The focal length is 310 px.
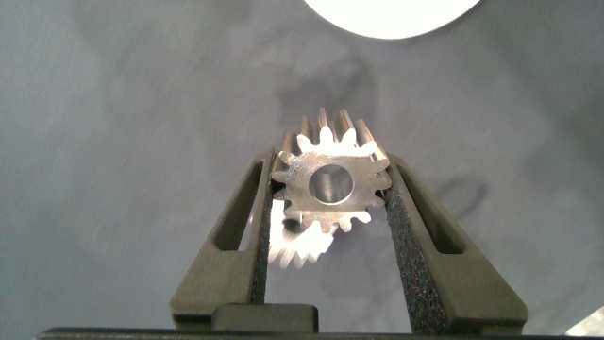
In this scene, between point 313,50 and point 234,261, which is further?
point 313,50

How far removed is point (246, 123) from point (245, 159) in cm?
2.4

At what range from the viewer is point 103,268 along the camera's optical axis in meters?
0.225

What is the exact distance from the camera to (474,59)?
0.187 metres

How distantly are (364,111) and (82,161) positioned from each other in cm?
19.2

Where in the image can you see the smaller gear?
(329, 184)

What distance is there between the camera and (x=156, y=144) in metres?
0.202

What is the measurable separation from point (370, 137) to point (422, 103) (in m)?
0.108

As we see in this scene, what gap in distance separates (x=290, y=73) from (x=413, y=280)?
5.67 inches

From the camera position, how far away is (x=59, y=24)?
0.186 m

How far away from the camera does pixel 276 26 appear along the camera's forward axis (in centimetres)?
18.4

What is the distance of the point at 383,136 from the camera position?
198 mm

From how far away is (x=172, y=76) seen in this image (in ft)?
0.629

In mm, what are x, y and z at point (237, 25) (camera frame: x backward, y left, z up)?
(-184, 39, 87)

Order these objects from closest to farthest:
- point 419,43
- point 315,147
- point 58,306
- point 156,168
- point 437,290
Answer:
point 437,290, point 315,147, point 419,43, point 156,168, point 58,306

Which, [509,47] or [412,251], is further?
[509,47]

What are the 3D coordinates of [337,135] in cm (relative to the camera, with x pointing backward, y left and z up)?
(-10.8, -1.2, 1.2)

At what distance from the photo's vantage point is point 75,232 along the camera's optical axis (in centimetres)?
21.8
